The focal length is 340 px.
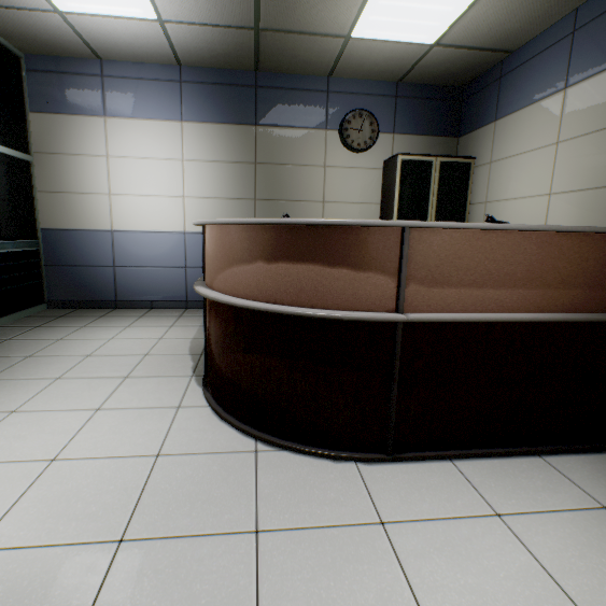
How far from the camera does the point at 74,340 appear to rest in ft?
11.4

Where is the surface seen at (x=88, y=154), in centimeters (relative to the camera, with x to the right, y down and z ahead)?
(-290, -201, 449)

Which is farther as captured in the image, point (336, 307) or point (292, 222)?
point (336, 307)

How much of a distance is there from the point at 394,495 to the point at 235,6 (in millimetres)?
4220

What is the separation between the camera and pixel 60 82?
168 inches

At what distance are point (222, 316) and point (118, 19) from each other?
3.64 metres

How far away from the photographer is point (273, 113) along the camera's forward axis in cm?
471

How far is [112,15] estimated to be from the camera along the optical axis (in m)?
3.37

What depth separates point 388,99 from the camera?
193 inches

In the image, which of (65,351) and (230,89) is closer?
(65,351)

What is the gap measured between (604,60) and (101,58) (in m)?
5.47

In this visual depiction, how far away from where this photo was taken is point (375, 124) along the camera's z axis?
4870 millimetres

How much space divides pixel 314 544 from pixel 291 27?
14.6 feet

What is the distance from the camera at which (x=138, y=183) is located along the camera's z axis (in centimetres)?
465

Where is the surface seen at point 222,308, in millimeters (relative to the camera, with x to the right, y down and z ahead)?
(-483, 29, 2033)

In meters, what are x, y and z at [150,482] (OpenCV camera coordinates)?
(-0.70, 0.82, 1.58)

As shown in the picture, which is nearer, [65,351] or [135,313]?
[65,351]

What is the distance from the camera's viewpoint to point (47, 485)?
153 centimetres

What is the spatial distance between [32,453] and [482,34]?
5295 mm

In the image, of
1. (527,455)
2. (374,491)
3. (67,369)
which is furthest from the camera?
(67,369)

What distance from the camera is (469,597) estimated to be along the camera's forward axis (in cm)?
115

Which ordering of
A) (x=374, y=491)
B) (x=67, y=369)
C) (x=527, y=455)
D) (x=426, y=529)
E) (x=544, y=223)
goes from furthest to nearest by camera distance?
1. (x=544, y=223)
2. (x=67, y=369)
3. (x=527, y=455)
4. (x=374, y=491)
5. (x=426, y=529)

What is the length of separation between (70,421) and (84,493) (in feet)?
2.31
